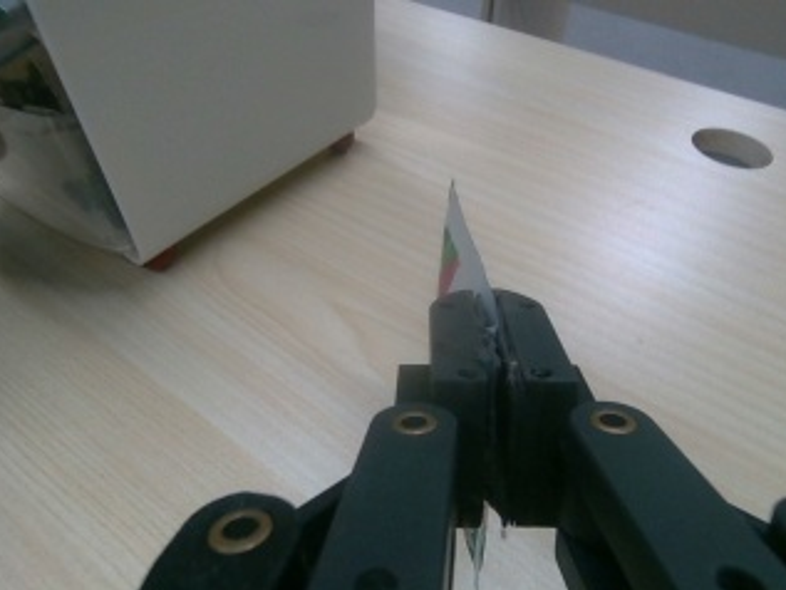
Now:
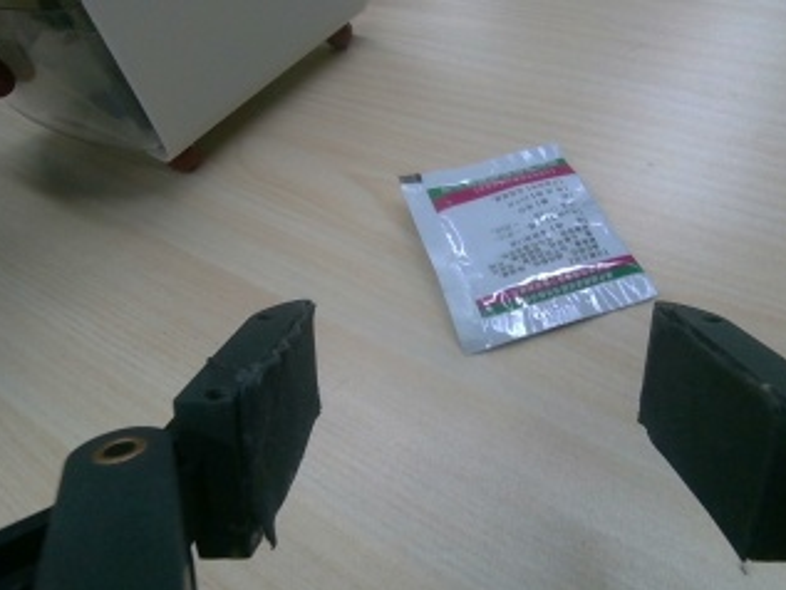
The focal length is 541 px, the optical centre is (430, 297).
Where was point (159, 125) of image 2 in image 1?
[134, 226]
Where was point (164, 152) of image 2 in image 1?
[137, 254]
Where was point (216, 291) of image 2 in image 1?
[168, 427]
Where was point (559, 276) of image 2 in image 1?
hidden
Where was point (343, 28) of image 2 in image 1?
[347, 136]
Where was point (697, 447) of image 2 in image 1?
on the gripper
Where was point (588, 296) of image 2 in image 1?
hidden
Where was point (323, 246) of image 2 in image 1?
[294, 388]
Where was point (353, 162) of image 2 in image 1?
[337, 288]
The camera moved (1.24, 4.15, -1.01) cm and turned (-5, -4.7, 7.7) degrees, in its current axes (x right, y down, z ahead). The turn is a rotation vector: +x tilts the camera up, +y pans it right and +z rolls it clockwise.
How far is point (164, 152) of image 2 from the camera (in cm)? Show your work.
Same point in image 1: (137, 254)
Lens distortion: small
With the camera's turn undone = (137, 254) rotated by (5, 4.7, -7.7) degrees = (184, 245)
Disparity in y = 245 − 152 = 93 px
Pixels from centre = 245 − 297 = -52 px
Depth = (focal length × move down − pixels from centre × move ahead) / disparity = (541 × 4.15 − (-52) × (-1.01)) / 93 = (2245.15 − 52.52) / 93 = 2192.63 / 93 = 23.6 cm
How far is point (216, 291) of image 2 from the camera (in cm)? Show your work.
Same point in image 1: (168, 427)
Lens distortion: small
With the camera's turn undone = (168, 427) rotated by (5, 4.7, -7.7) degrees = (240, 404)
Disparity in y = 404 − 291 = 113 px
Pixels from centre = 404 − 297 = 107 px
Depth = (focal length × move down − pixels from centre × move ahead) / disparity = (541 × 4.15 − 107 × (-1.01)) / 113 = (2245.15 − (-108.07)) / 113 = 2353.22 / 113 = 20.8 cm
